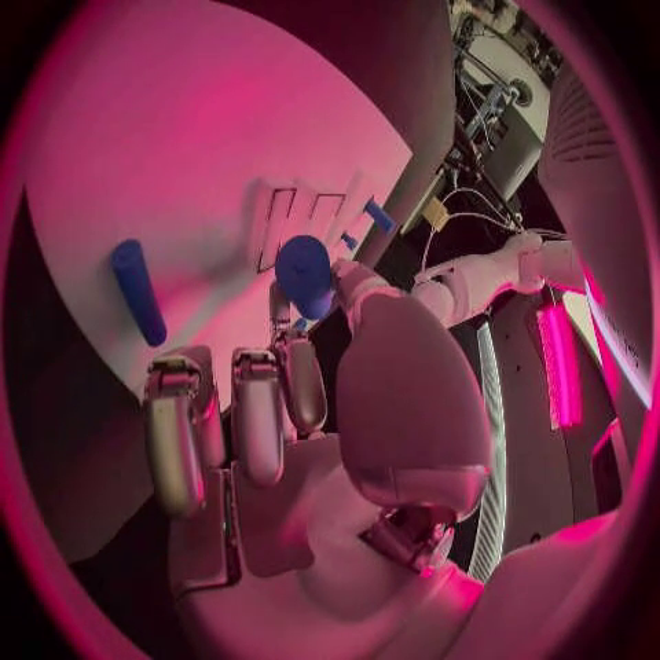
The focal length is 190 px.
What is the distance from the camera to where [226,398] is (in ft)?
0.88

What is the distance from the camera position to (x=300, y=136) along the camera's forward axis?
0.300 ft

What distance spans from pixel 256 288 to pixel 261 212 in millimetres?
70

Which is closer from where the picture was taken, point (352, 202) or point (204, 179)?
point (204, 179)

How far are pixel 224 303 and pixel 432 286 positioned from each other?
0.36 metres

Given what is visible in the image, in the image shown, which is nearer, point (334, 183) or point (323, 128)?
point (323, 128)

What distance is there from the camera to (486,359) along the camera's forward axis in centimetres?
201.0

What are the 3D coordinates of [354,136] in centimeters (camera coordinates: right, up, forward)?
(2.4, 13.1, 12.4)

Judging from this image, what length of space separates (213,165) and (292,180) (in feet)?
0.20

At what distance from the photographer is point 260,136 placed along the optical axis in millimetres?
74

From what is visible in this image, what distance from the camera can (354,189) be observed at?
181mm

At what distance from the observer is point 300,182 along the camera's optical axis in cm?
12.0

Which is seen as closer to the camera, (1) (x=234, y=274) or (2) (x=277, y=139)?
(2) (x=277, y=139)

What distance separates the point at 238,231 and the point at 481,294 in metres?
0.45

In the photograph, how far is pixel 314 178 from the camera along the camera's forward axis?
0.13m

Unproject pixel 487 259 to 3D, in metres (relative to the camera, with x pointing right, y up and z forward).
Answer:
(0.365, 0.128, 0.315)

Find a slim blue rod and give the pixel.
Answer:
[136, 292]

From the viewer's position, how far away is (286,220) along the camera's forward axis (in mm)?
117
